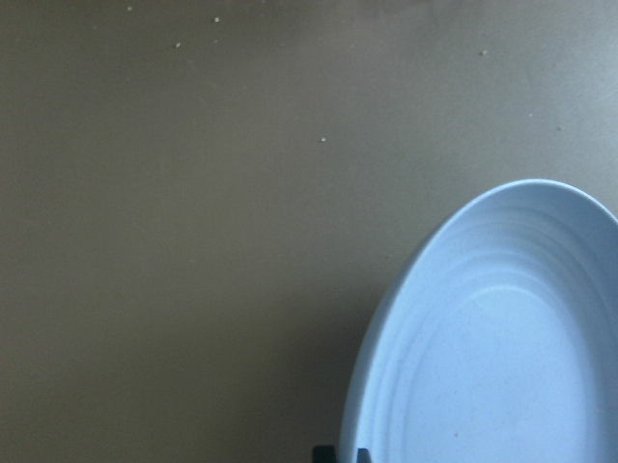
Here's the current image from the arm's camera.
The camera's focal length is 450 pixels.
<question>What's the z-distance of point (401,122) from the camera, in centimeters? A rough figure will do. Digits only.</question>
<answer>24</answer>
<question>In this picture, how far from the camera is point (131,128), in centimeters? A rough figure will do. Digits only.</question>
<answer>20</answer>
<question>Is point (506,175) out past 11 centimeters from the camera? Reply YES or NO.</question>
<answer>YES</answer>
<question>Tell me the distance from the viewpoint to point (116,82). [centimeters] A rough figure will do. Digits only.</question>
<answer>20</answer>
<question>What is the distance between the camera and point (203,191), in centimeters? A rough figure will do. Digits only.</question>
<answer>20</answer>
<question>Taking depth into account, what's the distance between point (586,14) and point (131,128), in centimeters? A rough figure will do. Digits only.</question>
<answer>28</answer>
